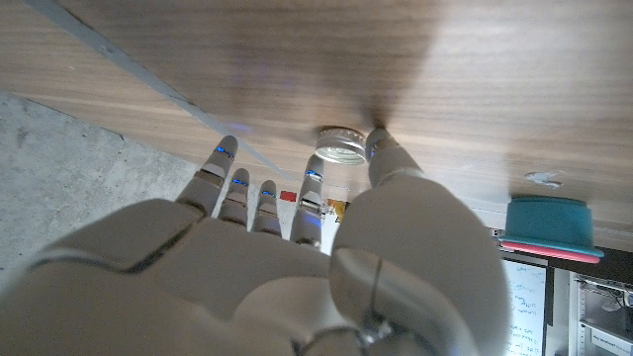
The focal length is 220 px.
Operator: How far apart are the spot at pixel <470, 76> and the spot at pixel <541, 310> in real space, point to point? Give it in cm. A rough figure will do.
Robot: 249
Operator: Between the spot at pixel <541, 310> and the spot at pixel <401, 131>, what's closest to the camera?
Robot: spot at pixel <401, 131>
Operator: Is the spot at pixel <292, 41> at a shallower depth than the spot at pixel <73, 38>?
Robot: yep
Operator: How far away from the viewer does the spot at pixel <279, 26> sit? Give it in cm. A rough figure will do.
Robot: 8
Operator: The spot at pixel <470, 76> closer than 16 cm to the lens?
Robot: yep
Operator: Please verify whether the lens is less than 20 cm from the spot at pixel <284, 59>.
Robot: yep
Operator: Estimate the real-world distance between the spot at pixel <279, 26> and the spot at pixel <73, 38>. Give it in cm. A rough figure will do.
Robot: 11
